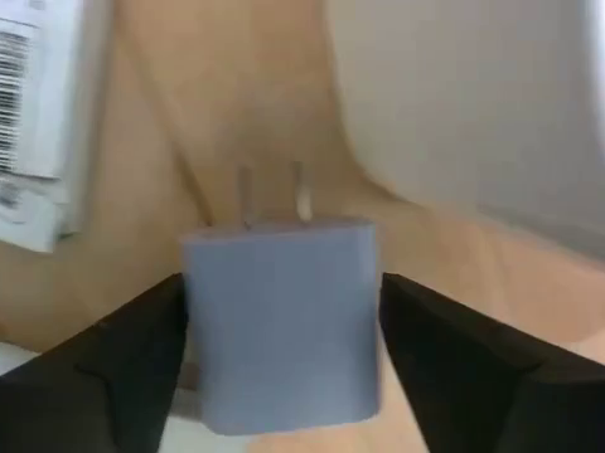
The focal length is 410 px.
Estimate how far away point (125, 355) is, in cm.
6.3
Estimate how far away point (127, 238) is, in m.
0.107
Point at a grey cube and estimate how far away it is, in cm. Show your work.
Position in the image: (280, 313)
Edge pixels: (195, 336), (377, 318)
Size in the image = sqrt((377 - 195)^2 + (336 - 318)^2) = 183 px
Actual size ≈ 4.0 cm
Distance = focal length * actual size / size in the image = 410 * 4.0 / 183 = 9.0 cm
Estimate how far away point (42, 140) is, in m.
0.091
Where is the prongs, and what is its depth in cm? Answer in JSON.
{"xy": [304, 199], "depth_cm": 10.7}
